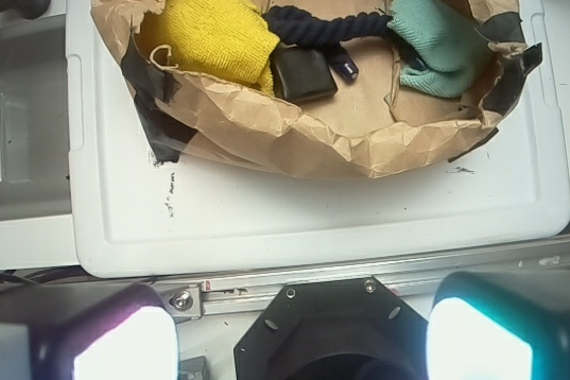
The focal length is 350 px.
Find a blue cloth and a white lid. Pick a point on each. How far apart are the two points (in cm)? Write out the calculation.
Blue cloth: at (435, 39), depth ≈ 26.0 cm
White lid: at (318, 209), depth ≈ 27.4 cm
Offset in the image plane ≈ 15.7 cm
Depth offset = 27.4 - 26.0 = 1.4 cm
Distance = sqrt(offset in the image plane^2 + depth offset^2) = sqrt(15.7^2 + 1.4^2) = 15.8 cm
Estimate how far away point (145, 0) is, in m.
0.19
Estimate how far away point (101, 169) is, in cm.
27.7
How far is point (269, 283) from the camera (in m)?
0.27
